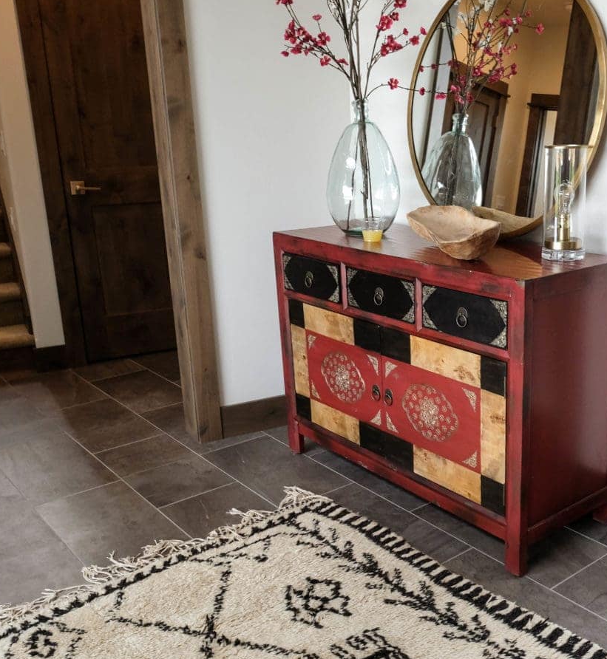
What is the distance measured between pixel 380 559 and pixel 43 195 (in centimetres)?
279

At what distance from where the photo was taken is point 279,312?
9.25 ft

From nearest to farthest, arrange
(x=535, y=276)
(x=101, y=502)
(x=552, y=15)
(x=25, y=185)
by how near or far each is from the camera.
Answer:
(x=535, y=276), (x=552, y=15), (x=101, y=502), (x=25, y=185)

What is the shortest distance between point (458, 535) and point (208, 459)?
1.06m

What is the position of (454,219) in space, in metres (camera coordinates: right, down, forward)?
(0.47, -0.34, 2.36)

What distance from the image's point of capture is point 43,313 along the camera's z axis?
416cm

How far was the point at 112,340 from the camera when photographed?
14.1ft

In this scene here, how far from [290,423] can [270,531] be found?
64 centimetres

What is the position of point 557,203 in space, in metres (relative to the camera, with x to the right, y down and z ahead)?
(0.70, -0.34, 2.09)

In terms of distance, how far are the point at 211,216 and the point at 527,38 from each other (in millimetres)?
1308

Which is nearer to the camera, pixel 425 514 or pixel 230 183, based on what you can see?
pixel 425 514

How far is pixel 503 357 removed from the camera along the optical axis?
6.37ft

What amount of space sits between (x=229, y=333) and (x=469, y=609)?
1564 mm

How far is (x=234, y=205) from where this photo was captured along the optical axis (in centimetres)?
301

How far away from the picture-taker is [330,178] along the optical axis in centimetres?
267

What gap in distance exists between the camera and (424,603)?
1.94 meters

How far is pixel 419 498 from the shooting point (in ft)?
8.26

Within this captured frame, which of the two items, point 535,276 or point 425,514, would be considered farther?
point 425,514

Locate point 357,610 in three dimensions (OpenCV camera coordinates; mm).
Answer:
(138, 720, 1930)

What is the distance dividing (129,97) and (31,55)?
528mm

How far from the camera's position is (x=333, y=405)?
2671 mm

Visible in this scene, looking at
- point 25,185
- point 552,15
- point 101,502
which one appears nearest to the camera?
point 552,15
